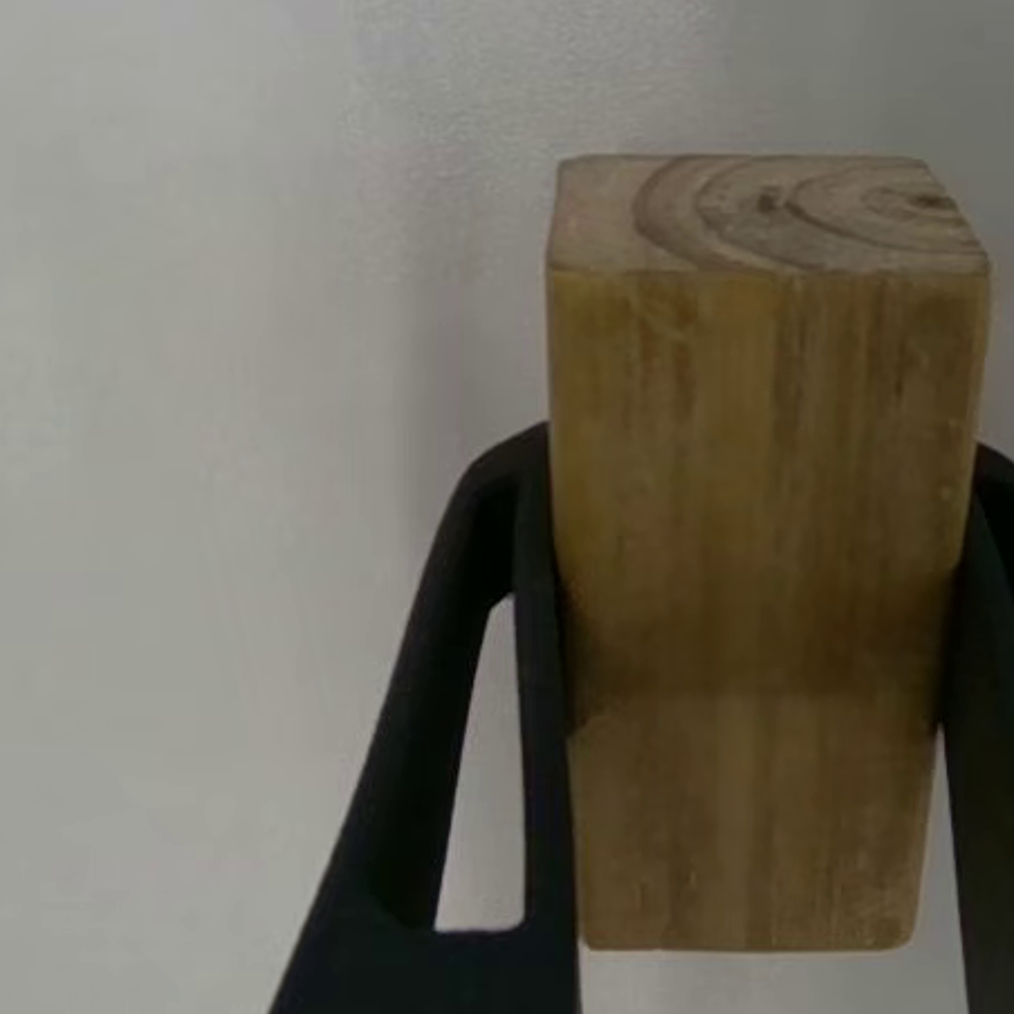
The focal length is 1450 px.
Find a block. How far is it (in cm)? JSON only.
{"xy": [761, 521], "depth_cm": 10.5}
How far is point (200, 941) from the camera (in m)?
0.171
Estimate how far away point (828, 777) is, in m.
0.116
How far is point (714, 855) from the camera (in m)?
0.120
